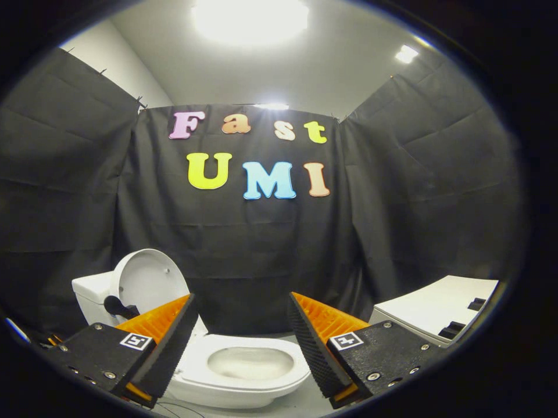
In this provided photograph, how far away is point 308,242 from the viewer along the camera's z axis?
1261mm

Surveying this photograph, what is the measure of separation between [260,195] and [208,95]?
293.0 cm

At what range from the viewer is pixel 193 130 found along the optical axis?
1339 millimetres

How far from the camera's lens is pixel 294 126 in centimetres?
158.2

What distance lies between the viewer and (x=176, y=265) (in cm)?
99.8

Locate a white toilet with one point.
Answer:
[242,374]

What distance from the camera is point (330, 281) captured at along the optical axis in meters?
1.24

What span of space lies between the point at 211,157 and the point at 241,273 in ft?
3.14

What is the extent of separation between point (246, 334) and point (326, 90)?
3.60m

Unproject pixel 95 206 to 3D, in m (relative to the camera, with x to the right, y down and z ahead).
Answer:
(-1.120, -0.037, 0.766)

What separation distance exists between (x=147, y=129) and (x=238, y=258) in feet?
4.75

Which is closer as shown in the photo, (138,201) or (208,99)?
(138,201)

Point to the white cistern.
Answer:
[90,299]

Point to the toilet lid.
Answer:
[146,278]

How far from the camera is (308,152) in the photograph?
1.51 meters

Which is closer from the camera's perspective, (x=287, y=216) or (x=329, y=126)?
(x=287, y=216)

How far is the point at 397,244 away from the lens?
932 mm

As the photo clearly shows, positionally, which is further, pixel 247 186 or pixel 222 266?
pixel 247 186

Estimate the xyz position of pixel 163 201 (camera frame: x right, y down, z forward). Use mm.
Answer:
(-760, -68, 1099)

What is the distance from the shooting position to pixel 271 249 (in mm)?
1182
